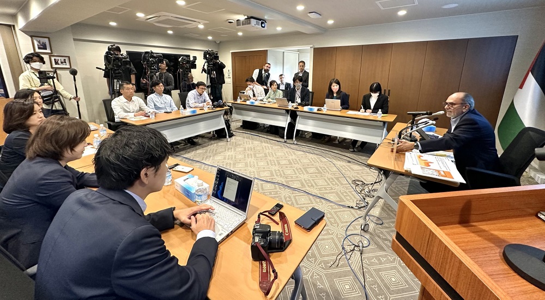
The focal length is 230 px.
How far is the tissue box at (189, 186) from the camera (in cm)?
149.2
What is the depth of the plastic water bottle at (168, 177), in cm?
164.3
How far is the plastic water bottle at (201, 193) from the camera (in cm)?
142.7
